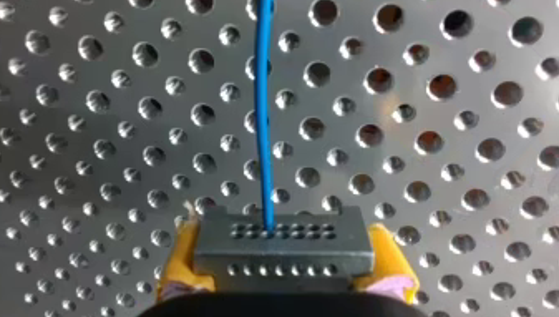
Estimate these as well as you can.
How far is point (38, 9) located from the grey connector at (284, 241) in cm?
12.3
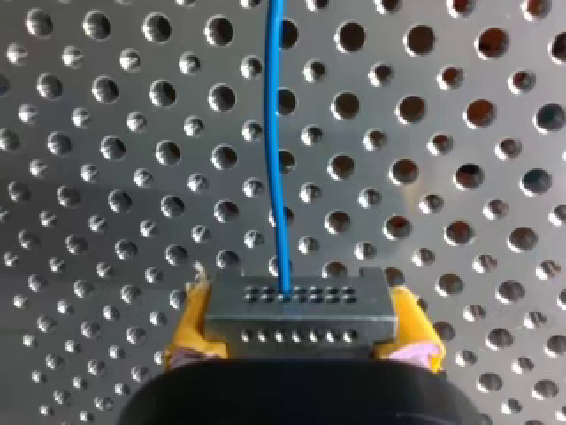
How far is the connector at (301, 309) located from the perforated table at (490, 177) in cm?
8.7
